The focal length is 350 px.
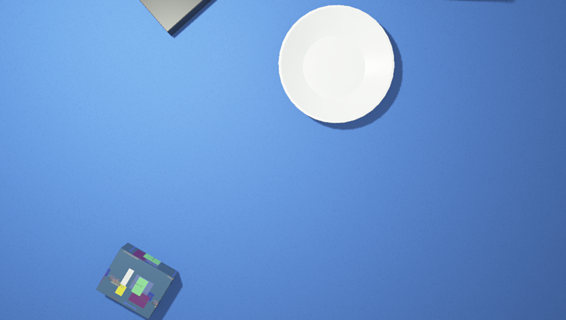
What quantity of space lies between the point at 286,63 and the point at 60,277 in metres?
0.46

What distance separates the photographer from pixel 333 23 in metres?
0.49

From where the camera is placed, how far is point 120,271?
49.8 centimetres

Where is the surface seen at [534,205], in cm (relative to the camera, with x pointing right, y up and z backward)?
(38.0, -6.8, -53.2)

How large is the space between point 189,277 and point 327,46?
0.40 m

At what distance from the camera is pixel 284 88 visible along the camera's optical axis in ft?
1.60

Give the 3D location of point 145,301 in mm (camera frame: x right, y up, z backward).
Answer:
(-197, -202, -502)

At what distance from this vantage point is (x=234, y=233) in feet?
1.72

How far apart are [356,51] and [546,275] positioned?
450 millimetres

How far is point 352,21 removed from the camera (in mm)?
490

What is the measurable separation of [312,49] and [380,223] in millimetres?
276

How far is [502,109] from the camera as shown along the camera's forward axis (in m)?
0.52

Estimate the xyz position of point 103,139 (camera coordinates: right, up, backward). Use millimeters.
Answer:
(-260, 30, -510)

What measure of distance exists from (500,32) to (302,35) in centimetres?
29.0

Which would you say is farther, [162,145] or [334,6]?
[162,145]

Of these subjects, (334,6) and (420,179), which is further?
(420,179)

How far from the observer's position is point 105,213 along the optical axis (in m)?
0.52

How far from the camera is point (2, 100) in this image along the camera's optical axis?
50.3 centimetres

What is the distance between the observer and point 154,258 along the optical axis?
0.52 metres

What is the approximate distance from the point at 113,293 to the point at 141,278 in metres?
0.04
